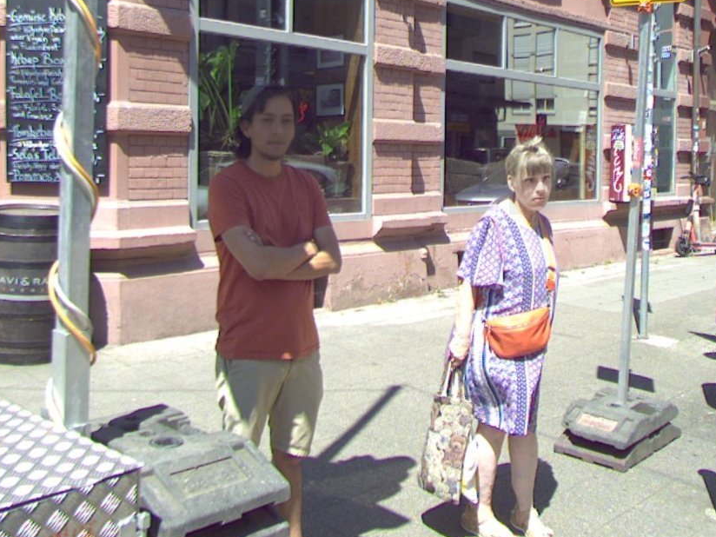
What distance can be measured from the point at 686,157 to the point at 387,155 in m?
7.00

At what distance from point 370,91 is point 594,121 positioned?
4.70 meters

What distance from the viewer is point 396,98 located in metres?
8.28

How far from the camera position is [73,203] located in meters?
6.13

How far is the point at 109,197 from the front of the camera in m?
6.18

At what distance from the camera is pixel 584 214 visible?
11.2m

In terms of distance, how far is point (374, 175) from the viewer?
8099 mm

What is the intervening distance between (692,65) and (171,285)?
9946 mm

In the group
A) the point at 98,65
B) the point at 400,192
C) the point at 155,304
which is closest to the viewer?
the point at 98,65

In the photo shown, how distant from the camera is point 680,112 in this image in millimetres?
13070

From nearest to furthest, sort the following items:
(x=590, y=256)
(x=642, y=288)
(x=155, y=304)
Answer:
(x=155, y=304) → (x=642, y=288) → (x=590, y=256)

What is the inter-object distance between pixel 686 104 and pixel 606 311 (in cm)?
645

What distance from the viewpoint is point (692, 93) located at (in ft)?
43.0

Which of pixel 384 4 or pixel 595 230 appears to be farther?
pixel 595 230

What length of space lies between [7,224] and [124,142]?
437 cm

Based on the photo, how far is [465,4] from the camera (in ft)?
32.1

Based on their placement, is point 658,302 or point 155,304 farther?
point 658,302

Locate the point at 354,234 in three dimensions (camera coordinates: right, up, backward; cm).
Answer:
(-2, 31, -794)

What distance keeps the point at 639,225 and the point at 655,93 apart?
6.55 feet

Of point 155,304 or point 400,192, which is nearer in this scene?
point 155,304

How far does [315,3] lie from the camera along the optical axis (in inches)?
325

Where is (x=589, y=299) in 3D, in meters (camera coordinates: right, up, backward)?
(2.32, -0.29, -8.71)

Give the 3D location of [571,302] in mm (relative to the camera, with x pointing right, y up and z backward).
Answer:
(2072, -309, -8414)
